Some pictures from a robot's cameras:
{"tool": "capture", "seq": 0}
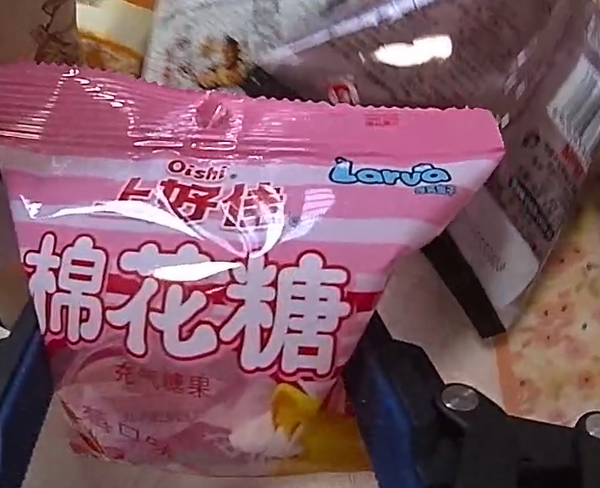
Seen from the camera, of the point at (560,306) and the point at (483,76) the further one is the point at (560,306).
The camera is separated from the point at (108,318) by 4 inches.
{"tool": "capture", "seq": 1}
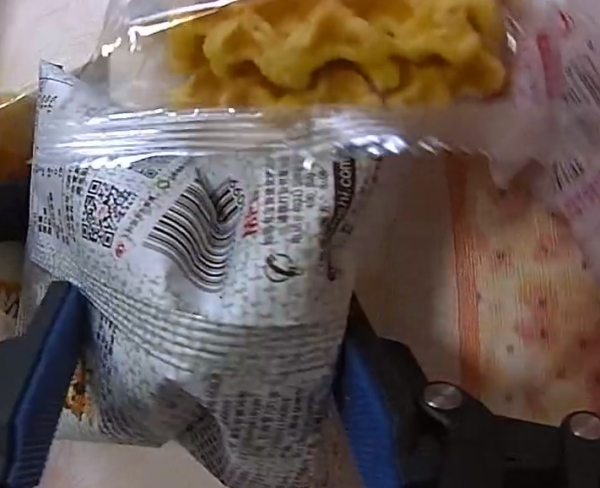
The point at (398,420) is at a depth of 3 inches.
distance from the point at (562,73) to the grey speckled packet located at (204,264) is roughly 3 inches
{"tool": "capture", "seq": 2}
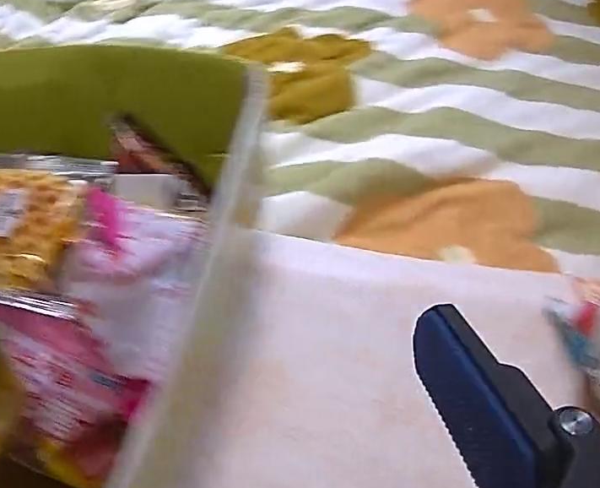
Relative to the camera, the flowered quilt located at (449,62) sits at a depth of 32 inches.
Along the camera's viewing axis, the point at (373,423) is 13 inches out.
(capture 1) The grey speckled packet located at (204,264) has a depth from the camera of 4 inches.
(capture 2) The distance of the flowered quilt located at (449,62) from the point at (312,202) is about 15 inches.
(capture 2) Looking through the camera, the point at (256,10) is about 36 inches away.
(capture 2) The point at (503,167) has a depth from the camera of 27 inches.
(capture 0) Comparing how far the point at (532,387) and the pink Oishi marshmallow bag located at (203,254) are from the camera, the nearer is the pink Oishi marshmallow bag located at (203,254).
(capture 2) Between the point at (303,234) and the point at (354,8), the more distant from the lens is the point at (354,8).
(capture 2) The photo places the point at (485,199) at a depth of 26 inches.
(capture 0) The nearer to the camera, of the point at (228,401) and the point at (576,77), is the point at (228,401).
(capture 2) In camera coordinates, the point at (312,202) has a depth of 25 inches.
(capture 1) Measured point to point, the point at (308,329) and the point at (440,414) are 1 inch apart.
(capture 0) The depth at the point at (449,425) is 3 inches.
